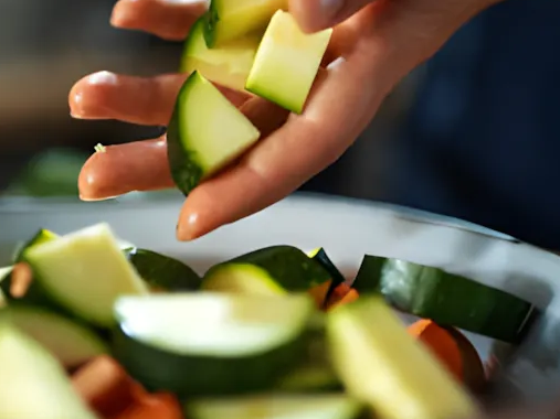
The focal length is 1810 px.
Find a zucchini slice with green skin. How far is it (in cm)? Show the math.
Position in the image: (212, 342)
Endpoints: (115, 344), (308, 337)
Size in the image = √((308 - 115)² + (344 - 337)²) = 193 px
Physical size ≈ 5.2 cm
Distance from the camera = focal length · physical size / size in the image = 1810 · 5.2 / 193 = 48.8 cm
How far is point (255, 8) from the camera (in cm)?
58.2
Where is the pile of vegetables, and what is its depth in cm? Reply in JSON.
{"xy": [104, 358], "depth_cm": 49.5}
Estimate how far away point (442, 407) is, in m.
0.47
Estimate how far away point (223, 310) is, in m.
0.50
